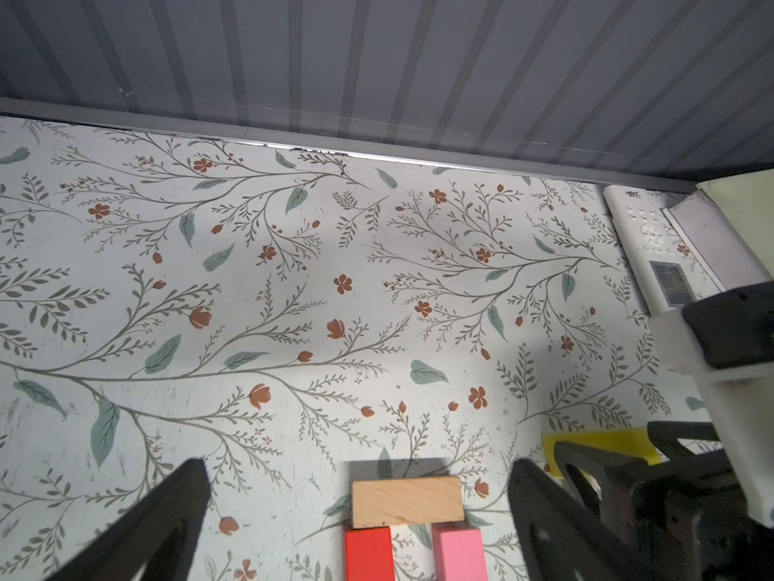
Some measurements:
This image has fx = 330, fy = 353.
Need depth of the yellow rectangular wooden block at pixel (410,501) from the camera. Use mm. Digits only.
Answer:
214
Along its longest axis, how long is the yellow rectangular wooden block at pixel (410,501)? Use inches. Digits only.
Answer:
2.9
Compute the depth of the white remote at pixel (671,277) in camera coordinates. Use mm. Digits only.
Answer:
335
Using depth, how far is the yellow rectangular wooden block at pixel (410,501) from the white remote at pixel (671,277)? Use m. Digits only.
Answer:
0.344
